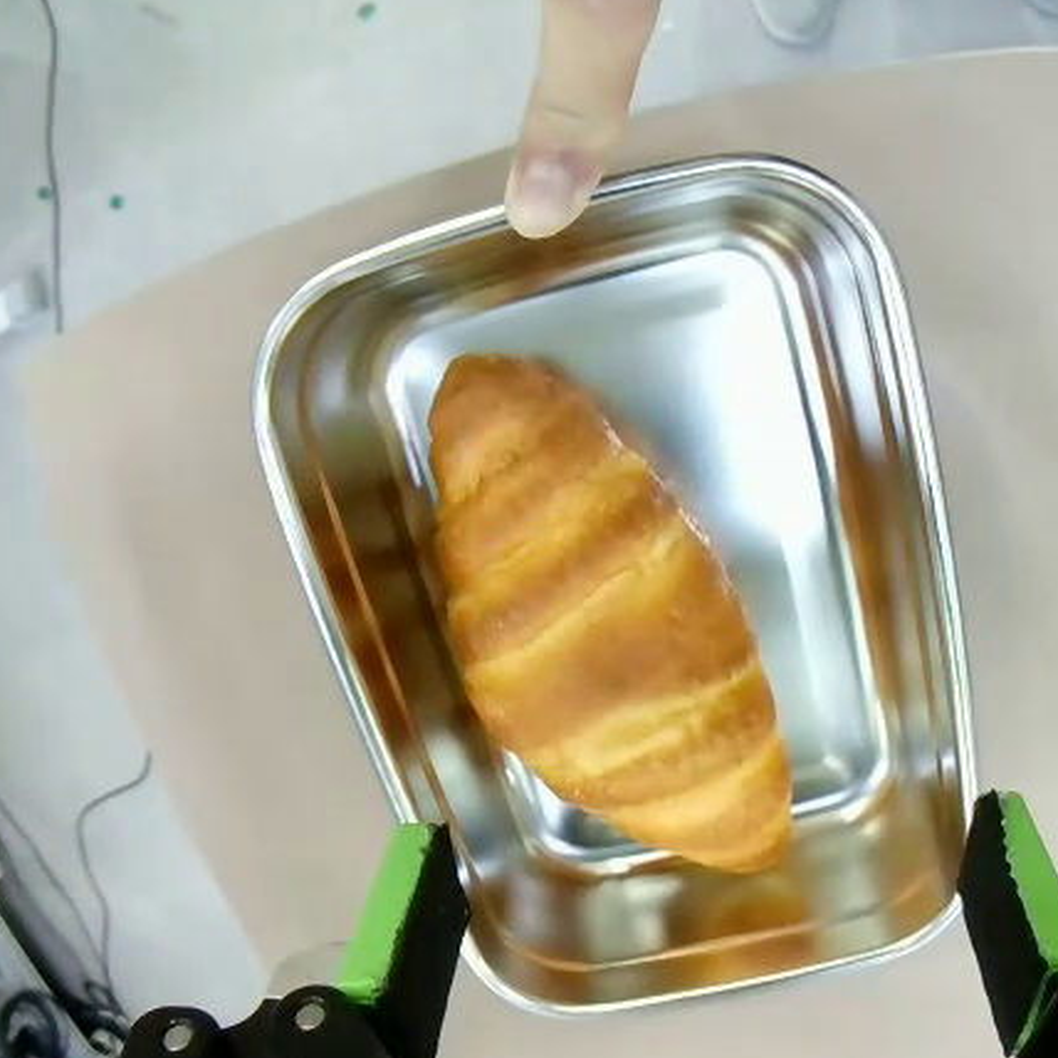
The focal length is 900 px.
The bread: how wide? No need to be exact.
0.06 meters
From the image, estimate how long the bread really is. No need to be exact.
0.12 meters
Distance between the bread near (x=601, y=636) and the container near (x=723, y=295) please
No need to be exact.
0.09 meters
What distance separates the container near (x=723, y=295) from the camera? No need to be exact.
0.20 meters
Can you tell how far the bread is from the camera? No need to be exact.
0.19 meters
